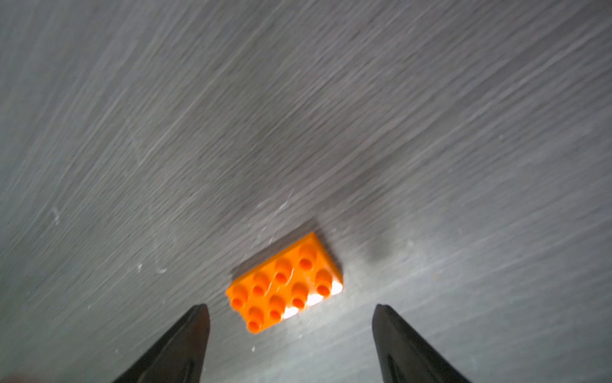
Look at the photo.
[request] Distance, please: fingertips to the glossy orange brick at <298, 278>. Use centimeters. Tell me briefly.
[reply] Approximately 2.1 centimetres.
